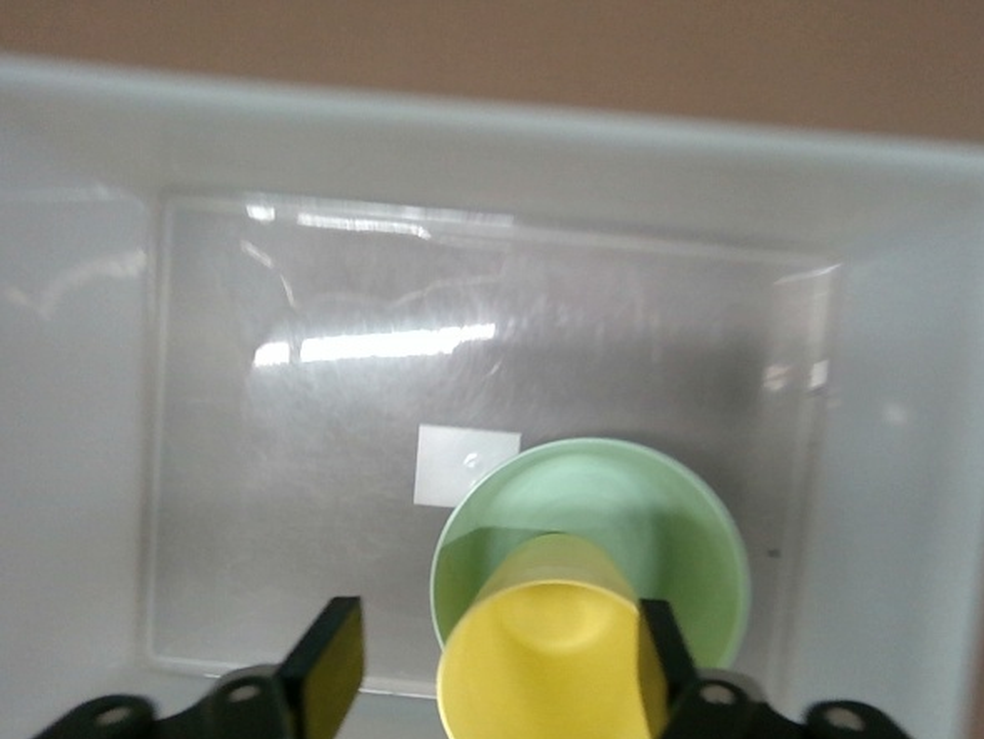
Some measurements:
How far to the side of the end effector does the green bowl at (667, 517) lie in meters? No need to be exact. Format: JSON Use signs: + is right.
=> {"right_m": 0.07}
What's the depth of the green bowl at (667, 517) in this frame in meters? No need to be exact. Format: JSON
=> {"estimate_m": 0.29}
